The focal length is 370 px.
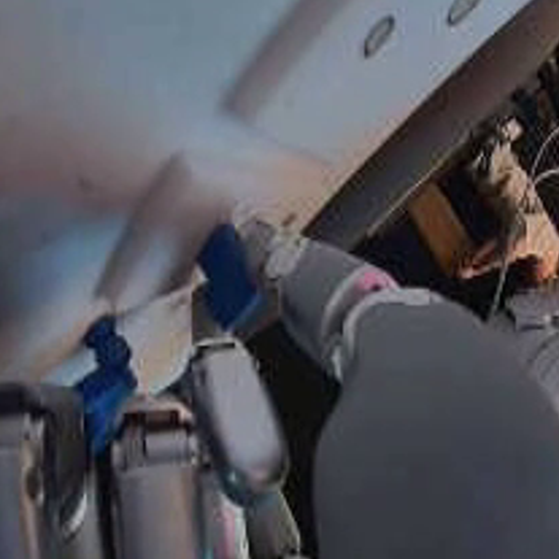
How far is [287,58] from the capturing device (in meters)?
0.088

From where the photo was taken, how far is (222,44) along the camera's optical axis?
0.257 ft

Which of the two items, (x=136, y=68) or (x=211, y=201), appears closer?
(x=136, y=68)

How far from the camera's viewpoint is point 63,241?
86 mm

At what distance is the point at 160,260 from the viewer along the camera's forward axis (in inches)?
4.65

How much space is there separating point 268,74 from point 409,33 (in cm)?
5.7

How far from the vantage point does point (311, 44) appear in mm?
87

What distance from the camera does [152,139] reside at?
0.280ft

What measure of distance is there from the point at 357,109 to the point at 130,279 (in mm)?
99

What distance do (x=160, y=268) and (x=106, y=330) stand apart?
0.033m

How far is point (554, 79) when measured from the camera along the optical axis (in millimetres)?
528

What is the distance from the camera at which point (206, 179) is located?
106mm

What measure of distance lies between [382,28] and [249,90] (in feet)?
0.142

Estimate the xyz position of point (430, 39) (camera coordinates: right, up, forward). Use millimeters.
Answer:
(56, 77, 126)

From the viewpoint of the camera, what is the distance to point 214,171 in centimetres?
10.9

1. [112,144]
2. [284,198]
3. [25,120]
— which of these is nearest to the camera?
[25,120]

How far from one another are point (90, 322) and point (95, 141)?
0.238ft

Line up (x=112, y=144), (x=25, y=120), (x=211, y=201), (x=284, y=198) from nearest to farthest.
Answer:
(x=25, y=120) → (x=112, y=144) → (x=211, y=201) → (x=284, y=198)

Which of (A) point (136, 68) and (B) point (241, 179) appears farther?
(B) point (241, 179)

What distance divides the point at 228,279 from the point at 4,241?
7.1cm

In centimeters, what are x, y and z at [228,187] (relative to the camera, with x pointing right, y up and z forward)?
(-1.7, 2.5, 12.2)

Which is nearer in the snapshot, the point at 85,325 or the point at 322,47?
the point at 322,47

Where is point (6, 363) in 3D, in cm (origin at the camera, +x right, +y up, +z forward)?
(-8.7, -1.7, 9.7)
